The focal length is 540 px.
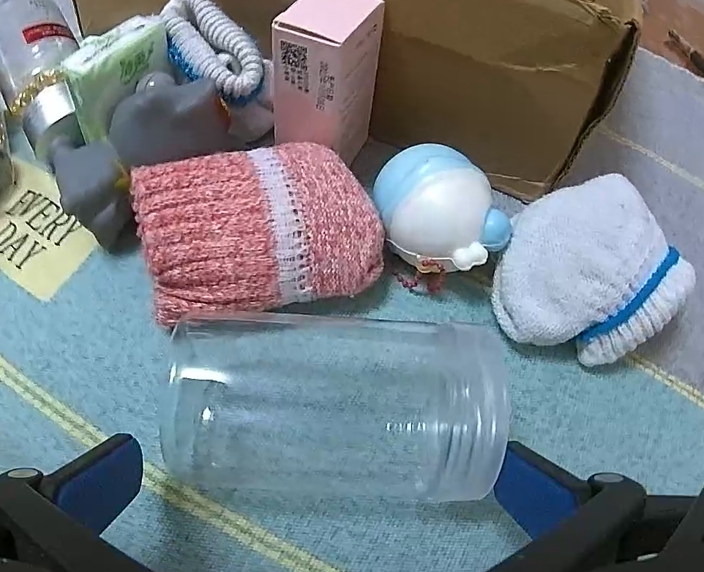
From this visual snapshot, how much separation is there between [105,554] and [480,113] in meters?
0.213

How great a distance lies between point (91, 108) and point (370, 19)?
0.379 ft

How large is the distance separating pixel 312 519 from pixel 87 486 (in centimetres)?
8.2

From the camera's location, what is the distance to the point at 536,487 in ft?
0.358

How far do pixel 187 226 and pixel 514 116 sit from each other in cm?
13.9

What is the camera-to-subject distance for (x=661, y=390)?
0.655ft

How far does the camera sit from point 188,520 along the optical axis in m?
0.154

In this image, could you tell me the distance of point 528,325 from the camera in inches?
7.47

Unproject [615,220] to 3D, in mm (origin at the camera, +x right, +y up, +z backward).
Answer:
(99, 25, -187)

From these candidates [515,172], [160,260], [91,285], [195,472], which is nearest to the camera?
[195,472]

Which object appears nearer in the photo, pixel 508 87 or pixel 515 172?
pixel 508 87

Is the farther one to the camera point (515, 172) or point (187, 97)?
point (515, 172)

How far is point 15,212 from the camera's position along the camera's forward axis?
21.5cm

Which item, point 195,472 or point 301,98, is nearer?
point 195,472

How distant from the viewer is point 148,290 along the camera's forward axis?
0.201 m

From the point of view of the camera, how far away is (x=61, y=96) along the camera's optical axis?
206 millimetres

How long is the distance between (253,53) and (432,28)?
7.3 cm

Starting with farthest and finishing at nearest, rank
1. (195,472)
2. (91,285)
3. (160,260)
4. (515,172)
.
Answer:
(515,172), (91,285), (160,260), (195,472)

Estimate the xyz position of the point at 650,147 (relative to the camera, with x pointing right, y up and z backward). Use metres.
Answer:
(0.187, 0.088, -0.297)

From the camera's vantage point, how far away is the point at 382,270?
0.712 feet

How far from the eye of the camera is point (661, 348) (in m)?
0.211

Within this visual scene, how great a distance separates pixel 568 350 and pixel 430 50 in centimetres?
13.2

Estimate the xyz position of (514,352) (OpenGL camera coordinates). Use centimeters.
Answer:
(6.2, -2.5, -20.2)
